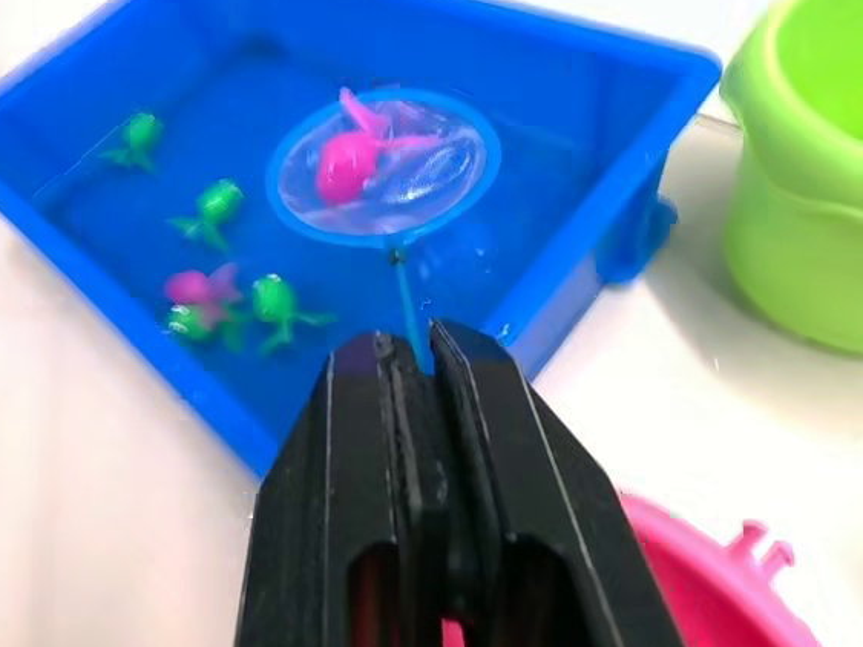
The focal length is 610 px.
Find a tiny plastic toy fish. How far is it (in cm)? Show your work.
Position in the image: (219, 201)
Endpoints: (199, 235), (218, 182)
Size in pixels = √((218 - 199)² + (235 - 182)²) = 56 px
Actual size ≈ 2.8 cm
Distance = focal length · actual size / size in pixels = 610 · 2.8 / 56 = 30.5 cm
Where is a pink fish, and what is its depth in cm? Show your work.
Position in the image: (350, 155)
Endpoints: (344, 202), (388, 118)
Size in pixels = √((388 - 344)² + (202 - 118)²) = 95 px
Actual size ≈ 3.1 cm
Distance = focal length · actual size / size in pixels = 610 · 3.1 / 95 = 19.9 cm
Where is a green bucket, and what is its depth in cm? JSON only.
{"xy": [802, 273], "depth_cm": 19.7}
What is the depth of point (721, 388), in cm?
21.3
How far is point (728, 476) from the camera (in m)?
0.20
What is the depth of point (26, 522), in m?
0.26
